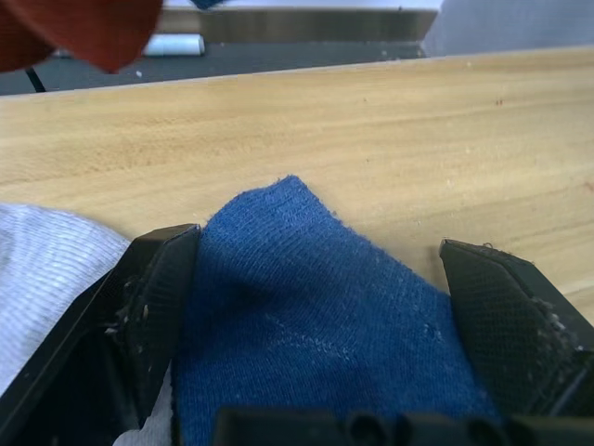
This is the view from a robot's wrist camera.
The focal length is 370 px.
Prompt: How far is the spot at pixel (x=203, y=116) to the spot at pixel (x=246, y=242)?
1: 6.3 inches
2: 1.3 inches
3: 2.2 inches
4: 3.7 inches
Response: 3

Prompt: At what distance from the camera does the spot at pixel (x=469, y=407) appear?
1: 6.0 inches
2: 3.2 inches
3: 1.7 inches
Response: 2

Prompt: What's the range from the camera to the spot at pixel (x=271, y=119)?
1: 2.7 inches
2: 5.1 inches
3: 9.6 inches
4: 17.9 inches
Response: 2

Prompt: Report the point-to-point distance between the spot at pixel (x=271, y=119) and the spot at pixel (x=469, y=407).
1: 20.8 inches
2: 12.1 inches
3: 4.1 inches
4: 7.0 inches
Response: 3

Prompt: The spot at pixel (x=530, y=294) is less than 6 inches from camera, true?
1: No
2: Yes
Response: 2

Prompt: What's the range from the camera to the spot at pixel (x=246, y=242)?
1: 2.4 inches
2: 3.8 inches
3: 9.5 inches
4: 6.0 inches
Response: 2

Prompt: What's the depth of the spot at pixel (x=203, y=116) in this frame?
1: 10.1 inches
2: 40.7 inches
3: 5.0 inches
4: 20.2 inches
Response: 3

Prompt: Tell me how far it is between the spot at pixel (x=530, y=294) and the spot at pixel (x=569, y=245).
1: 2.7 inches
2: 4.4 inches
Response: 1

